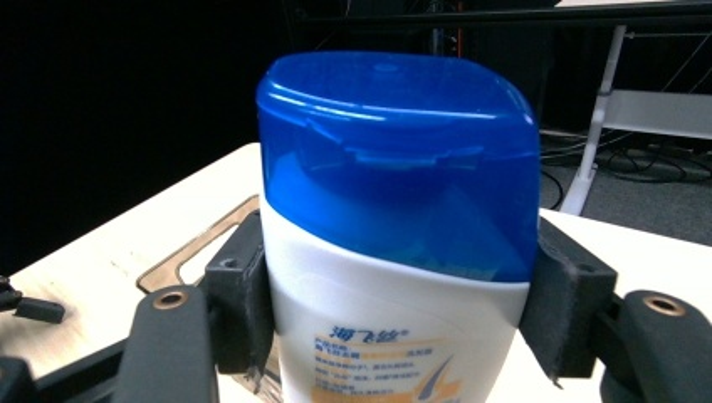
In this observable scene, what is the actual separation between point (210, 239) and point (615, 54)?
1.399 metres

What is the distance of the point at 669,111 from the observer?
121.9 centimetres

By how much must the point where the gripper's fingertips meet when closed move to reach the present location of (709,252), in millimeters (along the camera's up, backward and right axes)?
(-43, -234, 329)

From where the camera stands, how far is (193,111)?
42.90 inches

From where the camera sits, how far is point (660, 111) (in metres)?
1.231

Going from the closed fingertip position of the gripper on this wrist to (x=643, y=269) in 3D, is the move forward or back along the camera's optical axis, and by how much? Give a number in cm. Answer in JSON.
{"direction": "forward", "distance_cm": 23.1}

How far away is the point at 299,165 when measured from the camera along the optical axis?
0.200 feet

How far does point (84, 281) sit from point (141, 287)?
8.39 inches

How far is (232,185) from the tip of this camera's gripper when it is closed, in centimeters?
53.0

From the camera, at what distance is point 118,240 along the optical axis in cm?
51.8

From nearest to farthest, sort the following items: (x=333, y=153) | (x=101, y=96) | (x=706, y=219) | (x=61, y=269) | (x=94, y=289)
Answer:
(x=333, y=153) → (x=94, y=289) → (x=61, y=269) → (x=101, y=96) → (x=706, y=219)

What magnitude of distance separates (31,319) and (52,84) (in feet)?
2.107

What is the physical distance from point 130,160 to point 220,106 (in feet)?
1.023

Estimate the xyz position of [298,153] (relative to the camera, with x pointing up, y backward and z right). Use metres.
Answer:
(0.008, -0.060, -0.009)

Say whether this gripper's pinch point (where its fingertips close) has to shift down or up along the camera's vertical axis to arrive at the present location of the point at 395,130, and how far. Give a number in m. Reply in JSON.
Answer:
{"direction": "up", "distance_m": 0.017}

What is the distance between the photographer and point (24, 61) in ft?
2.519

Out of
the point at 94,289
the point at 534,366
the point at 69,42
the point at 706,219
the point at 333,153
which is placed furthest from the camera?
the point at 706,219

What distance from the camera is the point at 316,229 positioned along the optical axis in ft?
0.209

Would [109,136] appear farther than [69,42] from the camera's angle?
Yes

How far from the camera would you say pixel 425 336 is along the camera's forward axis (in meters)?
0.070

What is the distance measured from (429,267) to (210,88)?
3.912 feet

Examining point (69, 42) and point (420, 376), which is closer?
point (420, 376)

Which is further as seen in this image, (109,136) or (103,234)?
(109,136)

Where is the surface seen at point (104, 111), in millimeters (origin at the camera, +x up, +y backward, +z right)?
(225, -908, -627)

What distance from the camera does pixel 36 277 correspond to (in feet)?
1.567

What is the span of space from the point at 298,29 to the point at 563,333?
4.249 ft

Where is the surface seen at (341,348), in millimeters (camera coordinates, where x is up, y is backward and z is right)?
(-29, -72, -3)
